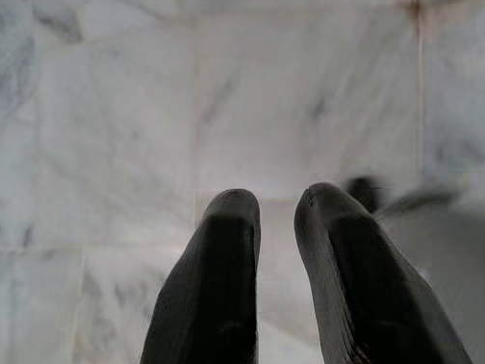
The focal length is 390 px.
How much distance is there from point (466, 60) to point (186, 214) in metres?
0.517

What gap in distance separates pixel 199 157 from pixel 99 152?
0.195 meters

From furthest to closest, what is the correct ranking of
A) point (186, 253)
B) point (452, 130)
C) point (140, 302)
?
point (140, 302), point (452, 130), point (186, 253)

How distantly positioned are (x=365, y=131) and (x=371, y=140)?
1.9 cm

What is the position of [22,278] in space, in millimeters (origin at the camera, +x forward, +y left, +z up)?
(795, 441, -194)

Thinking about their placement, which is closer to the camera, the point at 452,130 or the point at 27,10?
the point at 452,130

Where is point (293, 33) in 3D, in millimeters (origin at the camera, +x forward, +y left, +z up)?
(633, -85, 244)

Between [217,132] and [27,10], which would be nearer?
[217,132]

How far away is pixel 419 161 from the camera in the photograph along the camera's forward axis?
60.5cm

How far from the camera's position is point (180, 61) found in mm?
678

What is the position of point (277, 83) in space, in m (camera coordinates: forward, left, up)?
(0.643, -0.058, 0.163)

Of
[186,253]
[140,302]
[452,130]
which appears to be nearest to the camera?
[186,253]

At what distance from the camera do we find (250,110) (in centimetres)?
65.6

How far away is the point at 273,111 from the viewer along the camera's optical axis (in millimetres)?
647

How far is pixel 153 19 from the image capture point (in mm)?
687

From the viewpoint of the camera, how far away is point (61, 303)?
771mm

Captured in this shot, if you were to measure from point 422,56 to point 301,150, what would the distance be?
0.780ft

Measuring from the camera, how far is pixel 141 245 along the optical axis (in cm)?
71.3

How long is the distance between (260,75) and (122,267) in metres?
0.423

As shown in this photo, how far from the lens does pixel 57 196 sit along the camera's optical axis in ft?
2.478

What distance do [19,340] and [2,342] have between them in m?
0.045

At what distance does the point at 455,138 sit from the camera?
0.596 m
